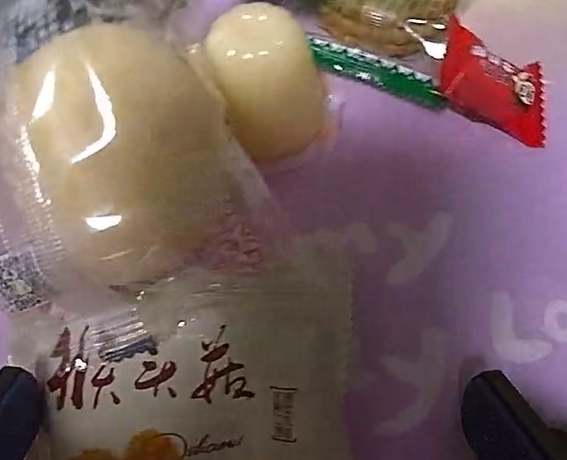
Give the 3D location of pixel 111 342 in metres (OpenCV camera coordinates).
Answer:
(-0.038, 0.025, 0.107)

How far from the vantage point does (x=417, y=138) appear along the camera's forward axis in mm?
144

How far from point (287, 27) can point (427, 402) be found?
3.88 inches

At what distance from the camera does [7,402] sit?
87mm

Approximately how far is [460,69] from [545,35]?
0.060 metres

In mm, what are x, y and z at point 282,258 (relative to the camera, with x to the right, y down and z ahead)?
(0, 7, 125)

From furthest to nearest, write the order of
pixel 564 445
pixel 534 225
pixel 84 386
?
pixel 534 225
pixel 84 386
pixel 564 445

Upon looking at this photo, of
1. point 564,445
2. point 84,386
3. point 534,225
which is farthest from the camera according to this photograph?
point 534,225

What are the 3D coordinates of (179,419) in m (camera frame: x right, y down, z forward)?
(-0.021, 0.040, 0.100)

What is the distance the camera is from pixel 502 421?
88mm

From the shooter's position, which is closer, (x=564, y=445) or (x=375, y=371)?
(x=564, y=445)

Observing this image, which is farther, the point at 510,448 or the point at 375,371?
the point at 375,371

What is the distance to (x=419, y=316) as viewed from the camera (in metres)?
0.122

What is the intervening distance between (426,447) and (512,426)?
30 millimetres

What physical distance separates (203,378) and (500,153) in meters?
0.104

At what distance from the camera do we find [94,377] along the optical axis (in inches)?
4.07

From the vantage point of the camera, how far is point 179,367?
106 mm

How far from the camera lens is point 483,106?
0.137 meters

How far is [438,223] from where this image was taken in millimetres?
132

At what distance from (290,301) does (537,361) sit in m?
0.065

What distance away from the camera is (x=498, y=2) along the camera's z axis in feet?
0.549

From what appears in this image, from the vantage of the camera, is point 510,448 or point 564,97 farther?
point 564,97

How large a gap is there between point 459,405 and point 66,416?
9.1cm
